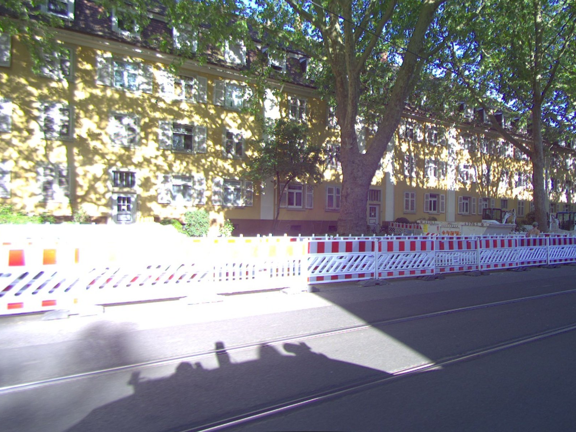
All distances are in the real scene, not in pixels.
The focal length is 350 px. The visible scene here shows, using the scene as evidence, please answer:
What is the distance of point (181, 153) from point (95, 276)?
48.6 ft

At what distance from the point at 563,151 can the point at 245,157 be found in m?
41.9

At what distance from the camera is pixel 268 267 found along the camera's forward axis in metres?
9.10

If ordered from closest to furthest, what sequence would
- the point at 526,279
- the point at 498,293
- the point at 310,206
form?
the point at 498,293, the point at 526,279, the point at 310,206

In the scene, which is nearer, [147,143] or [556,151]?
[147,143]

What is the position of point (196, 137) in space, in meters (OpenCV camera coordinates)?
(-5.39, -4.46, 21.42)

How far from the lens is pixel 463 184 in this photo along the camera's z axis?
107 feet

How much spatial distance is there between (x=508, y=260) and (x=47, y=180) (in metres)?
20.6

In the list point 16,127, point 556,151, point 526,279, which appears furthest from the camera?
point 556,151

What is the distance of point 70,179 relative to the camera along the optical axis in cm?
1873

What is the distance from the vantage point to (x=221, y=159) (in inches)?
872

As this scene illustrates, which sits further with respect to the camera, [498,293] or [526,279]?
[526,279]

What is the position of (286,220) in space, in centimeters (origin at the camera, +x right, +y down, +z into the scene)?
(-9, 32, 2423)

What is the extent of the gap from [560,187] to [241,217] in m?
41.6

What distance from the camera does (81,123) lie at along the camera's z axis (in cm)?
1888

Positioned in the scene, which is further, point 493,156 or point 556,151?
point 556,151

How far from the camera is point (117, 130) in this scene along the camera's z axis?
19660mm

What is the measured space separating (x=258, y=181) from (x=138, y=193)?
7.14 m

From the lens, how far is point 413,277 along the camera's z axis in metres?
9.03

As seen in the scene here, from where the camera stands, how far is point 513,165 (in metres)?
36.5

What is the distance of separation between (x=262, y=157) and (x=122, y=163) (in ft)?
24.8

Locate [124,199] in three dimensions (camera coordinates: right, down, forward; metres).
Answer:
(-8.95, -0.85, 20.05)

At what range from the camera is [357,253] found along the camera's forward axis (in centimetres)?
1033
